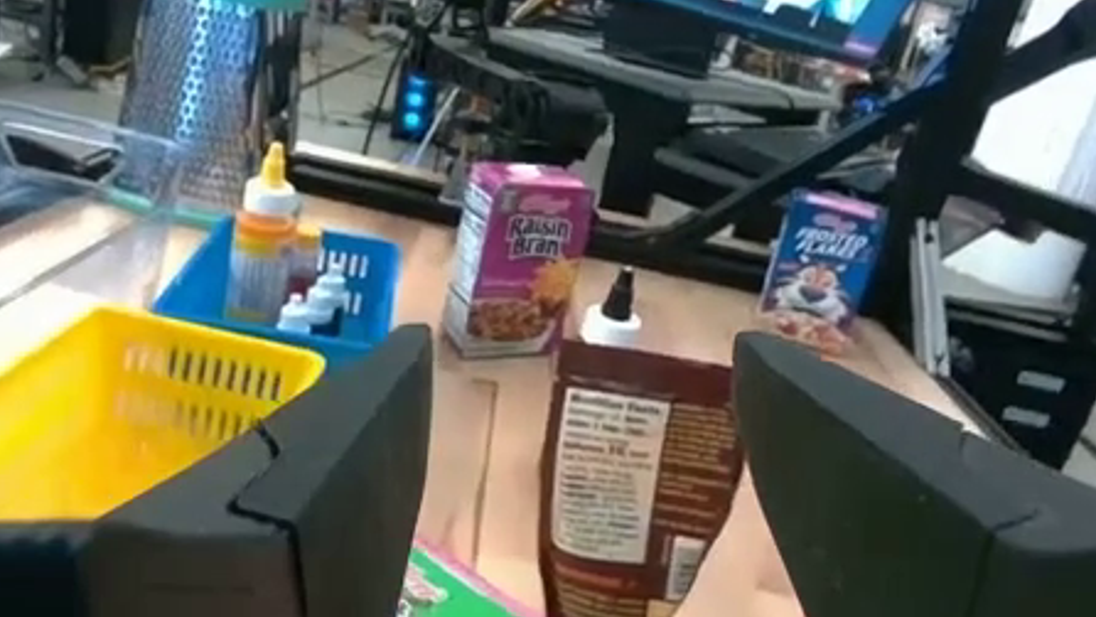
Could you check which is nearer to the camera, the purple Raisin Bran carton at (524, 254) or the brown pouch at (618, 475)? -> The brown pouch is the nearer one.
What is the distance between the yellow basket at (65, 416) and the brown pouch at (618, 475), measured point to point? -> Estimated: 9.4 inches.
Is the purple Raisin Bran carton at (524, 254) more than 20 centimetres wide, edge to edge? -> nope
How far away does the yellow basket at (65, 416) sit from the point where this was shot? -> Close to 13.6 inches.
